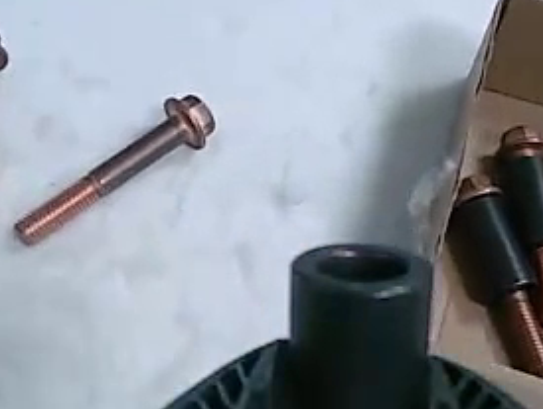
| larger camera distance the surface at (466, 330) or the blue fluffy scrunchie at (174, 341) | can't see any blue fluffy scrunchie |
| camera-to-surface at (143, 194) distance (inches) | 12 |
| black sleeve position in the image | (358, 348) |
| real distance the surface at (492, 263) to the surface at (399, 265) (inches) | 6 |
